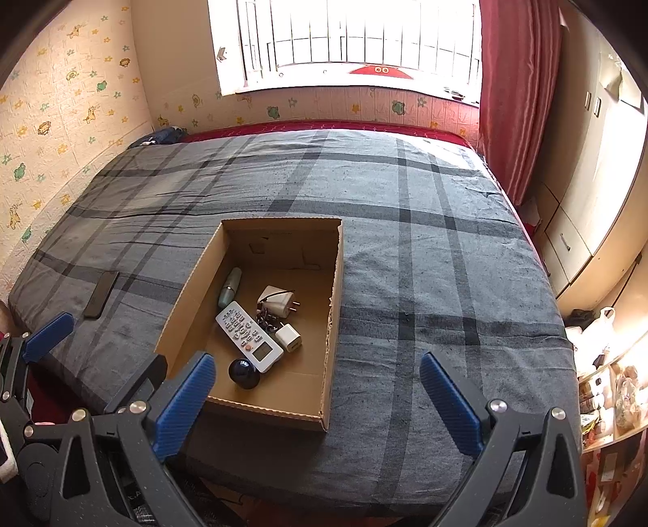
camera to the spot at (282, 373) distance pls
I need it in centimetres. Approx. 34.4 centimetres
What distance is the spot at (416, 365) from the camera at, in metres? Approx. 0.335 metres
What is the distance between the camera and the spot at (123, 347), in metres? Approx. 0.369 metres
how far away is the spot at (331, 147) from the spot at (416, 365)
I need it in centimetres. Approx. 77.5 centimetres
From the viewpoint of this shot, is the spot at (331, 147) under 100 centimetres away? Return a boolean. True
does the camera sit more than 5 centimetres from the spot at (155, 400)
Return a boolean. True
